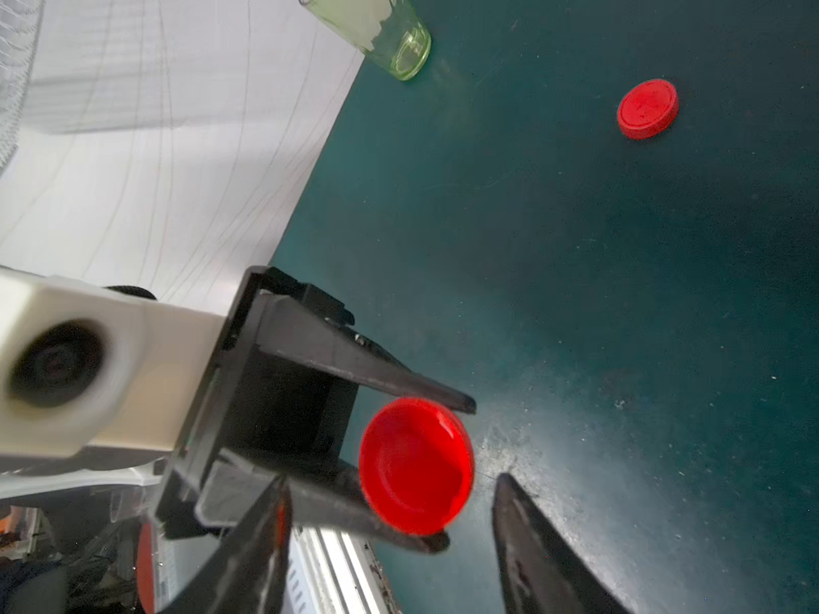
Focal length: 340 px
which way to nudge the arm for the red lid at [650, 105], left or right
a. right
b. left
-> a.
How far is it, along the gripper's heading, from the fingertips to the red lid at [650, 105]?
a. 0.10 metres
b. 0.05 metres
c. 0.20 metres
-> c.
